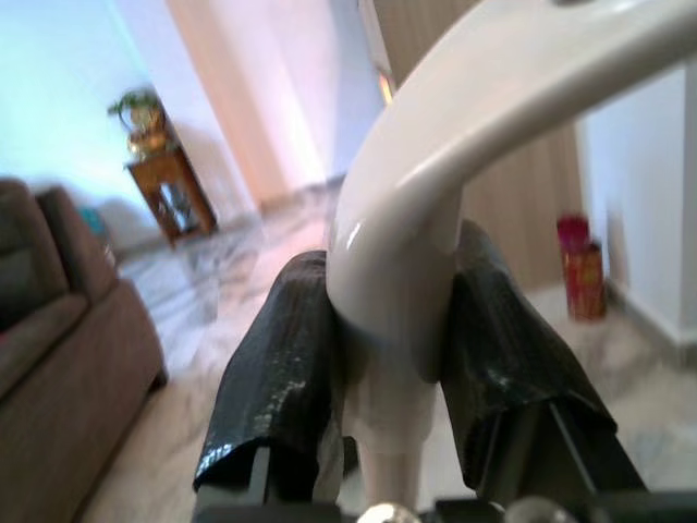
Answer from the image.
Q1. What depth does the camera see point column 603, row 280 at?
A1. around 1145 millimeters

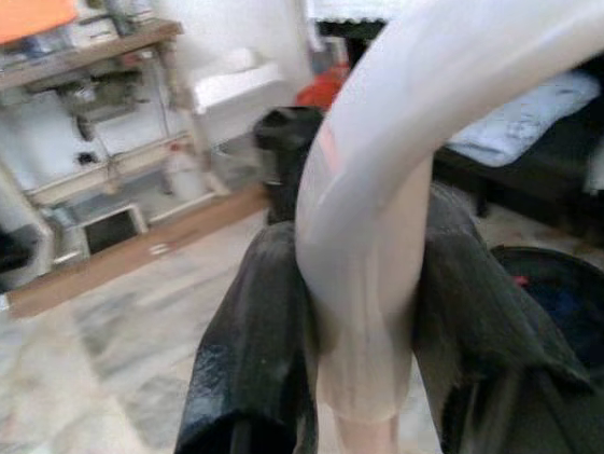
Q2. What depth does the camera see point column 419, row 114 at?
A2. around 78 millimeters

